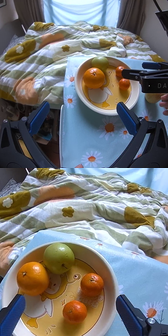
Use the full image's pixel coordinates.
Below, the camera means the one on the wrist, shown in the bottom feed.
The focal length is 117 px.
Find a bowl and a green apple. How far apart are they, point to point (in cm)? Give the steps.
Bowl: at (109, 271), depth: about 17.8 cm
Green apple: at (58, 257), depth: about 18.8 cm
Gap across the image: about 8.3 cm
Depth gap = 18.8 - 17.8 = 1.0 cm
Straight-line distance = sqrt(gap across the image^2 + depth gap^2) = sqrt(8.3^2 + 1.0^2) = 8.4 cm
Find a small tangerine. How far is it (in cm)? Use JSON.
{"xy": [74, 311], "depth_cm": 15.3}
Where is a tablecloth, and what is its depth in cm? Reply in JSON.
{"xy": [145, 271], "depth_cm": 20.1}
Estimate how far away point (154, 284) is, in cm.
18.2
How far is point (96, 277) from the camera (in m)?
0.174
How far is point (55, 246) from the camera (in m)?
0.196
